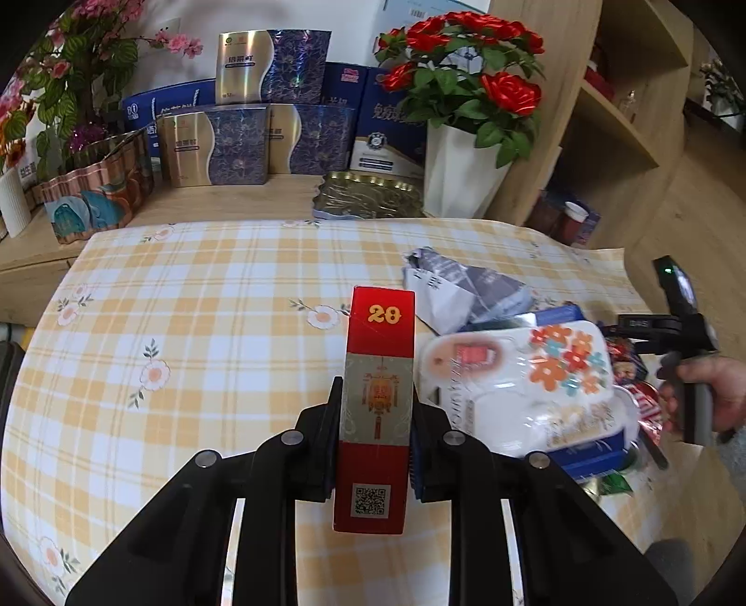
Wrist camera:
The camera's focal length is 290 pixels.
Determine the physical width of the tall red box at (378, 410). 2.2 cm
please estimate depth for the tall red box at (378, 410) 8.8 cm
